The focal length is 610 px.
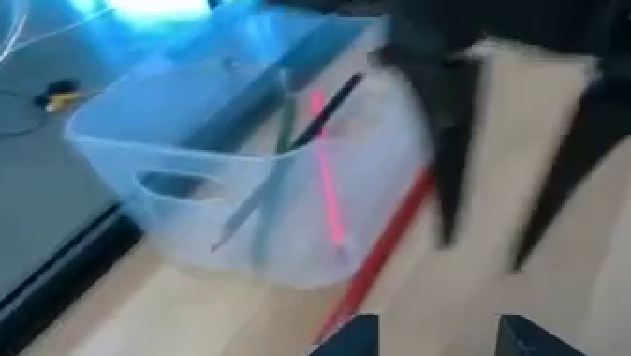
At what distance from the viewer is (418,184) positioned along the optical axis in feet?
1.108

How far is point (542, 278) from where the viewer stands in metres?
0.260

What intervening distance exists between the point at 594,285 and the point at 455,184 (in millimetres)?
85

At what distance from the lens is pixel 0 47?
3.464 m

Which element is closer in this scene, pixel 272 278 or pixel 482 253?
pixel 482 253

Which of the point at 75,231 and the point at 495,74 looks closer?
the point at 75,231

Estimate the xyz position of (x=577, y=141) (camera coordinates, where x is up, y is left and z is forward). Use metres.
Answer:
(0.012, -0.086, 0.192)

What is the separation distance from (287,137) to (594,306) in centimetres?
23.0

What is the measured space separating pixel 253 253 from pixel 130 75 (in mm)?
117

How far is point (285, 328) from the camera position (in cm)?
27.7

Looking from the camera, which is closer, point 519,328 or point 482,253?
point 519,328

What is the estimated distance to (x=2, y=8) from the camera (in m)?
4.021

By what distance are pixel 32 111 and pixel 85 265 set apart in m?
2.798

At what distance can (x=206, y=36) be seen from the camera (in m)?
0.385

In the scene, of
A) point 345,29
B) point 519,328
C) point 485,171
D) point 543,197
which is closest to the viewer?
point 519,328

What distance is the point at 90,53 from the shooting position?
10.674 feet

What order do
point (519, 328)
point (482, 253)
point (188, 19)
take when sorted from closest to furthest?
1. point (519, 328)
2. point (482, 253)
3. point (188, 19)

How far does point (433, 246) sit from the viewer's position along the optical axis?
0.969ft

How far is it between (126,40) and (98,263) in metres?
3.150

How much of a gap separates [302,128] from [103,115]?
0.130 m

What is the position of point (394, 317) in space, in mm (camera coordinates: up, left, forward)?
(-62, -35, 265)

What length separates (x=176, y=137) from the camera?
37.4cm

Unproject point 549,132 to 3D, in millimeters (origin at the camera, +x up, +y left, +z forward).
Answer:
(27, -137, 346)
